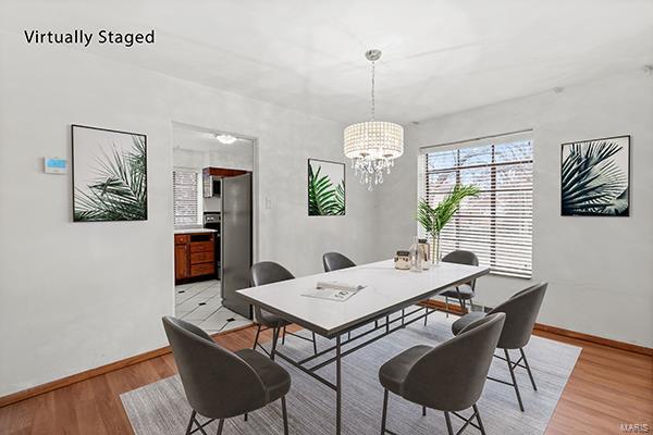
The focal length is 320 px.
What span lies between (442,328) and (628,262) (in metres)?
1.82

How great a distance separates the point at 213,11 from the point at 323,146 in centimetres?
247

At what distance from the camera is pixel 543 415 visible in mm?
2043

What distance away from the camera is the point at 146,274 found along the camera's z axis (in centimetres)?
284

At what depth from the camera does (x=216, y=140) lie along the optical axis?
17.8 ft

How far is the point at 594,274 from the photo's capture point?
3.14m

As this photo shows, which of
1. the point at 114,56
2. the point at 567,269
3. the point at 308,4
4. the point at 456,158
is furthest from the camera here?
the point at 456,158

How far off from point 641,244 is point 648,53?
163 centimetres

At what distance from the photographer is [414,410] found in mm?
2109

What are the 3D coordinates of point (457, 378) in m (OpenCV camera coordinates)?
(0.57, 0.70, 1.37)

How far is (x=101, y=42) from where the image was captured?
7.70ft

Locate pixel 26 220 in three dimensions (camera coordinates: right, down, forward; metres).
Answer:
(-2.14, 0.02, 2.26)

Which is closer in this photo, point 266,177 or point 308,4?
point 308,4

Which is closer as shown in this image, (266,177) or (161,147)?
(161,147)

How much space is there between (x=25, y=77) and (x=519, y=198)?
4.67m

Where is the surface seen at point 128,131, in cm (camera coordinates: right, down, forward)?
(-169, -74, 271)

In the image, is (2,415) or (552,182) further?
(552,182)

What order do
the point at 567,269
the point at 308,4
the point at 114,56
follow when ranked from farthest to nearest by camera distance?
the point at 567,269 → the point at 114,56 → the point at 308,4

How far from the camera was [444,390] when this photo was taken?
1.38m

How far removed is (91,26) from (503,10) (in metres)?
2.70

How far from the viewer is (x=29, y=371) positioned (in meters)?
2.28

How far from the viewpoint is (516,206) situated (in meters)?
3.71

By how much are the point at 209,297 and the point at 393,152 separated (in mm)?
3609
